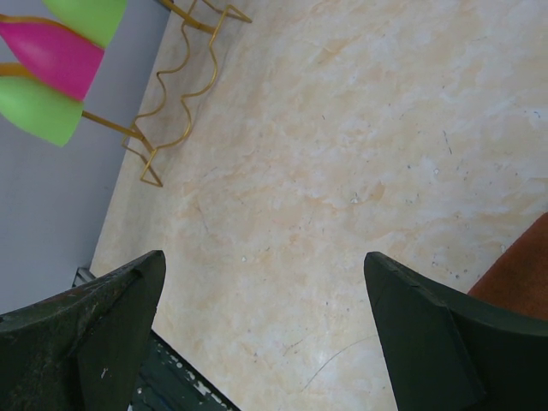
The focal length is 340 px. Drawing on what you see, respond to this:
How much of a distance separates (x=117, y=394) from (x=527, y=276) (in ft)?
0.85

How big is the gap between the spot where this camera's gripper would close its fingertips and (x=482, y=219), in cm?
20.8

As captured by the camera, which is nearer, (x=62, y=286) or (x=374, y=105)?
(x=374, y=105)

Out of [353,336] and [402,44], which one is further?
[402,44]

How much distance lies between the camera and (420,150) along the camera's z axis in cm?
31.5

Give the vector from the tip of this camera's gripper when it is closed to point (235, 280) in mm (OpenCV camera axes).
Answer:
(-48, 75, 295)

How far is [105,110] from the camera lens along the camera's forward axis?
81.9 cm

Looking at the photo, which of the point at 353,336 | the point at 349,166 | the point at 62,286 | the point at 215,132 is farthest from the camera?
the point at 62,286

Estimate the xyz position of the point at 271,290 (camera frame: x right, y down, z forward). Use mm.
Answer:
(-2, 97, 397)

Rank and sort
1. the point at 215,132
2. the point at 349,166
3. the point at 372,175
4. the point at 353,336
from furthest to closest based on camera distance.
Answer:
the point at 215,132
the point at 349,166
the point at 372,175
the point at 353,336

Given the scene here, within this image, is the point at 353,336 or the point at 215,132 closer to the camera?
the point at 353,336

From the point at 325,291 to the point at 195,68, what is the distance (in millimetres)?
527

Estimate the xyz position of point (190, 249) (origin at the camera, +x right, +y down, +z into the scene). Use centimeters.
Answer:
(-13.1, 6.5, 52.9)

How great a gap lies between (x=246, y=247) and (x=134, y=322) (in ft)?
1.09

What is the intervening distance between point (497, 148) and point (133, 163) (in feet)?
2.31

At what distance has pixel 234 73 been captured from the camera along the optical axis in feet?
1.86

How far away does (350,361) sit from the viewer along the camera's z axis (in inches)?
12.26

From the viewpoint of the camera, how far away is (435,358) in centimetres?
8.7

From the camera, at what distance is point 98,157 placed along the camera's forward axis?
82.1cm

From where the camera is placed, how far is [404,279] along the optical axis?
0.347 feet

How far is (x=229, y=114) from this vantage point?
545mm

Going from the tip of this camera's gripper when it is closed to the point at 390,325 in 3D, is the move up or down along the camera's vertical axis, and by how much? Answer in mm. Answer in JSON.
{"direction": "down", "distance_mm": 21}

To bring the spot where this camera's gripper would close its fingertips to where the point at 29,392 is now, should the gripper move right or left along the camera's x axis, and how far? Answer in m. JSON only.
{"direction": "left", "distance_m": 0.044}

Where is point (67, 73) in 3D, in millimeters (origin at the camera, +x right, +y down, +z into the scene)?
(-277, -181, 444)

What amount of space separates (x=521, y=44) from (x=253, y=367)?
412mm

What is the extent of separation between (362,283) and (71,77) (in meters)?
0.46

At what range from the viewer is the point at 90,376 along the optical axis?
85mm
